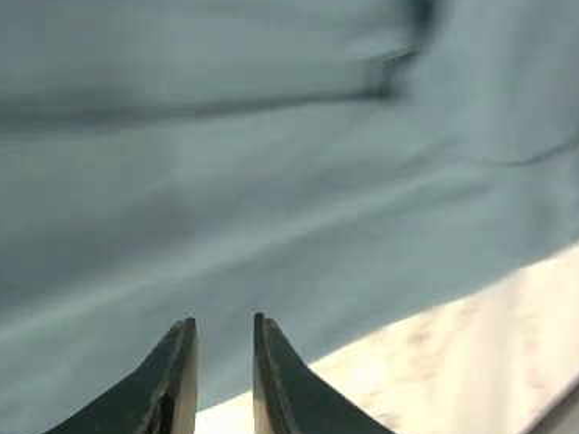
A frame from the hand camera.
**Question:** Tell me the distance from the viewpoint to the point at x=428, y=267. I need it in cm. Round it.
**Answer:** 32 cm

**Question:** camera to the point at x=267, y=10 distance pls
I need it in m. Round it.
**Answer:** 0.21 m

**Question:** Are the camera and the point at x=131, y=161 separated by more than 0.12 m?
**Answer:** yes

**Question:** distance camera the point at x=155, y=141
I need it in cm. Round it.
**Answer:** 19 cm

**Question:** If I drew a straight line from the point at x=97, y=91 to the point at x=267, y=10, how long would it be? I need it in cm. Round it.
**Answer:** 7 cm

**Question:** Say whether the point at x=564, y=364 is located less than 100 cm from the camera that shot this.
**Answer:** yes

